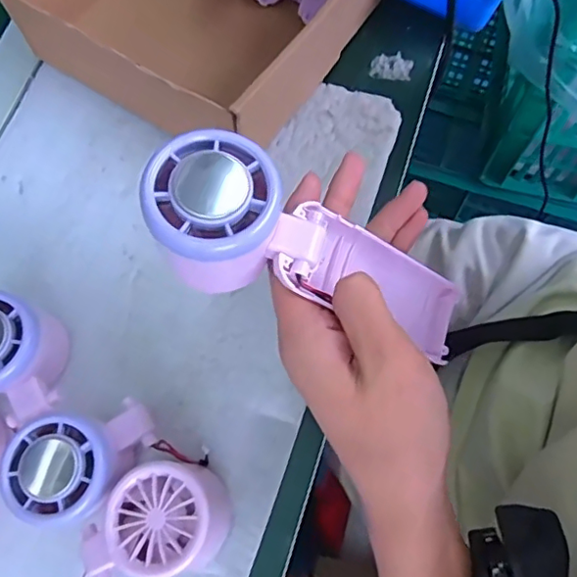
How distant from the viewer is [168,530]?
0.283m

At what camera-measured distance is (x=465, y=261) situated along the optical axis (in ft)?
1.574

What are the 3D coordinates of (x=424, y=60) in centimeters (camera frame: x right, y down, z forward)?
(10.5, -17.6, 42.5)

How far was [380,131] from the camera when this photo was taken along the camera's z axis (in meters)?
0.401

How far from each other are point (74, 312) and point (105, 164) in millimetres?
112

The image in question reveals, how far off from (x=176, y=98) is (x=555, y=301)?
12.50 inches

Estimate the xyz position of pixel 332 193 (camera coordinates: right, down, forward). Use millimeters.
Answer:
(21, -46, 271)

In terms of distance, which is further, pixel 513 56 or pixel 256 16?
pixel 513 56

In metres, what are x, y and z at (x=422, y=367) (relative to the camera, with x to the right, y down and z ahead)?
(0.055, 0.032, 0.232)

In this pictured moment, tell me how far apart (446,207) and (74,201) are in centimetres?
58.2

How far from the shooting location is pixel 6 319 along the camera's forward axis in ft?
1.051

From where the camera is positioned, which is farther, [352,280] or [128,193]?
[128,193]

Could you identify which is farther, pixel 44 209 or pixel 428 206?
pixel 428 206

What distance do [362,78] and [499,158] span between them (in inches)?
13.71

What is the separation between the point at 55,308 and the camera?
0.378 metres

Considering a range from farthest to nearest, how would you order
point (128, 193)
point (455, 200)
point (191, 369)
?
point (455, 200) → point (128, 193) → point (191, 369)

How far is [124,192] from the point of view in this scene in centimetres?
40.0

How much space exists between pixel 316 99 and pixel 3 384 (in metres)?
0.279

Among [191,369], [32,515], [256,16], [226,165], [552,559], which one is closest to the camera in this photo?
[226,165]

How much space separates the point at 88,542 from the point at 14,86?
1.100 ft

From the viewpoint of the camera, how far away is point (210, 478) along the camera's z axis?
32.9cm

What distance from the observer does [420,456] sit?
0.737ft

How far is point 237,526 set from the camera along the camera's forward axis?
0.337 metres
